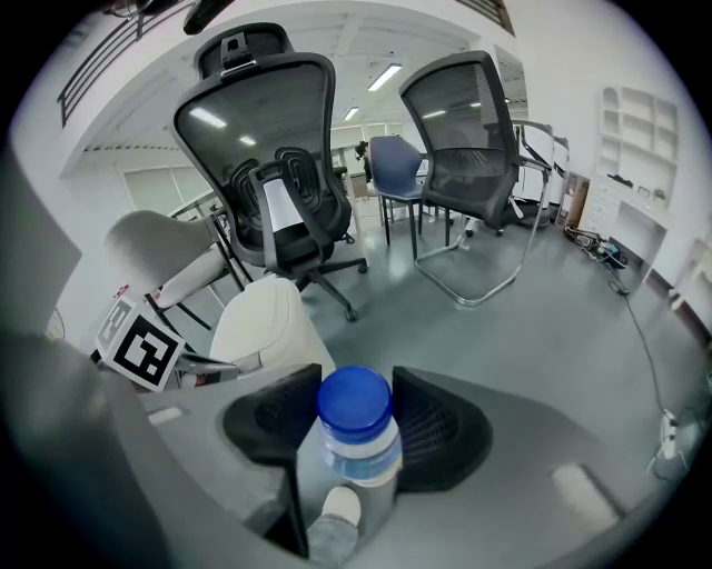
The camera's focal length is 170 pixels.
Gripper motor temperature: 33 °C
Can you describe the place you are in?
I'm in a bright, white-walled indoor space with a smooth grey floor and several chairs standing around. White shelving and a desk are along the right side, with cables on the floor nearby. A railing runs along an upper level at the top left.

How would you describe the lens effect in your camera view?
Strong fisheye distortion with dark corners

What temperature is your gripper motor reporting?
My gripper motor is reporting 33 °C.

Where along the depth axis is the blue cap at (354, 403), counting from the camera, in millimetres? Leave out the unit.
76

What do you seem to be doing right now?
I seem to be holding a small container between my gripper's fingers.

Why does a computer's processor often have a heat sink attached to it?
A heat sink draws heat away from the processor so it doesn't overheat.

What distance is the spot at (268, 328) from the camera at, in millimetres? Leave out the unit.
295

